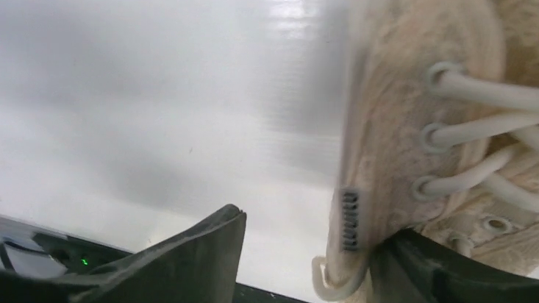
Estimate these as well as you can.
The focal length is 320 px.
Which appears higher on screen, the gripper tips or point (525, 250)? the gripper tips
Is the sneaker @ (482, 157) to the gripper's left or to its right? right
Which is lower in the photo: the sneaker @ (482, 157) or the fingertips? the fingertips
